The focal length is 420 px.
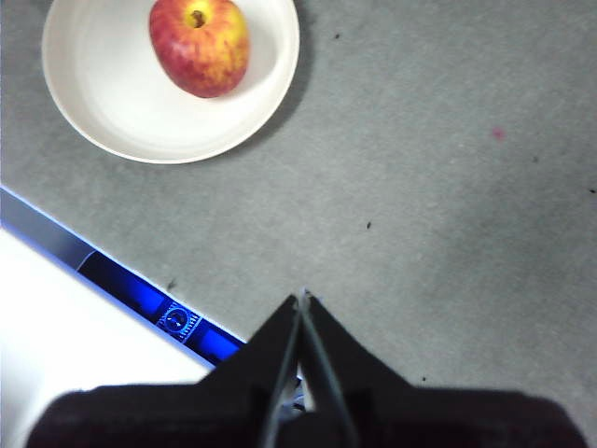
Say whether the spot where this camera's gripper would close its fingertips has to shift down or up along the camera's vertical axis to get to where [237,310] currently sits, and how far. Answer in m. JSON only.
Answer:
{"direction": "down", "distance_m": 0.043}

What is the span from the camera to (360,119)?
35.4cm

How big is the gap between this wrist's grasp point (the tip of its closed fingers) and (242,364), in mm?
49

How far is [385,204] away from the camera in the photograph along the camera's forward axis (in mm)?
345

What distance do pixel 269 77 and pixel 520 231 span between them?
0.24m

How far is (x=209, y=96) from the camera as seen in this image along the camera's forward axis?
0.33 meters

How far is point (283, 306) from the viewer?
11.9 centimetres

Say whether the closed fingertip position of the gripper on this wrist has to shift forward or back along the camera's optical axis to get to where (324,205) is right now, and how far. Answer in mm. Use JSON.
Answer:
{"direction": "forward", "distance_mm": 210}

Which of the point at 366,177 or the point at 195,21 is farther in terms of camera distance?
the point at 366,177

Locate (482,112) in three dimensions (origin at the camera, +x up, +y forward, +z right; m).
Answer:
(0.093, 0.356, 0.149)

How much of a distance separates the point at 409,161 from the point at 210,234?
0.573ft

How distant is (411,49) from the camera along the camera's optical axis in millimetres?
363

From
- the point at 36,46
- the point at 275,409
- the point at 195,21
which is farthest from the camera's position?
the point at 36,46

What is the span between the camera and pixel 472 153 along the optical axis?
0.35 metres

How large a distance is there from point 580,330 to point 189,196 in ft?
1.08

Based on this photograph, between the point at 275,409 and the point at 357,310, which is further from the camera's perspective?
the point at 357,310

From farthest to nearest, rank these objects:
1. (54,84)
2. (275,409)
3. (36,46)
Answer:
(36,46) > (54,84) > (275,409)

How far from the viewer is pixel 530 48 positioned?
1.196ft

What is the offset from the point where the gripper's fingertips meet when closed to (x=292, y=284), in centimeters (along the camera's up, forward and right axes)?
(-2.3, 20.1, -1.1)

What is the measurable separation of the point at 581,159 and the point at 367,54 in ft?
0.66

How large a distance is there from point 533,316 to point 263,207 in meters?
0.23

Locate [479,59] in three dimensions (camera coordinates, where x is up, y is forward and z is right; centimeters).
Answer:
(14.0, 36.2, 14.9)

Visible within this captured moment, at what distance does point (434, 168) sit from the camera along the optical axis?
13.75 inches

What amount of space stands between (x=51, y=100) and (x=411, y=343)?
0.35 m

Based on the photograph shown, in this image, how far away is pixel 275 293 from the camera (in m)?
0.33

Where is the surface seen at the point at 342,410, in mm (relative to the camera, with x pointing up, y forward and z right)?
(-33, 75, 7)

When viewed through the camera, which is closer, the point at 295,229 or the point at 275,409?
the point at 275,409
